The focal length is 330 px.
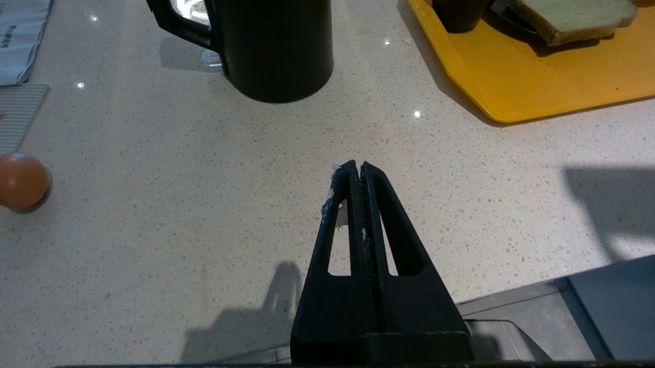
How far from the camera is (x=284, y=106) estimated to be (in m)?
0.390

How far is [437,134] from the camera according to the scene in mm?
374

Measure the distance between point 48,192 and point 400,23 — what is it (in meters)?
0.469

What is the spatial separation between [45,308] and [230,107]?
0.848ft

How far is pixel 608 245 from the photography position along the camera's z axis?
31.4cm

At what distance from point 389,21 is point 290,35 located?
0.206 m

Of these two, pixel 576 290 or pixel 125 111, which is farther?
pixel 576 290

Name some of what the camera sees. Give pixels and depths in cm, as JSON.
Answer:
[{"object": "egg", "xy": [21, 180], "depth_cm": 30.5}]

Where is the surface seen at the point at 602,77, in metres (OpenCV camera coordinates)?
(0.348, -0.139, 0.415)

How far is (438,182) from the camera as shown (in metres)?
0.345

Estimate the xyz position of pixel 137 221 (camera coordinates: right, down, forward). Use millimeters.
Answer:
(-183, 33, 321)

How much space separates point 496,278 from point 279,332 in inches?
7.79

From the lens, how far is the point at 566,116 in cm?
38.8

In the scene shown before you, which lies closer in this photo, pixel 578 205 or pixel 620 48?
pixel 578 205

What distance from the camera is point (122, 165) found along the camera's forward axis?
0.349m

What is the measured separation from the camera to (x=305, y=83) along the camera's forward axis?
38.0cm

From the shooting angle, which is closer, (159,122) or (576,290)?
(159,122)

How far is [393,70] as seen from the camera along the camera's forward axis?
421 mm
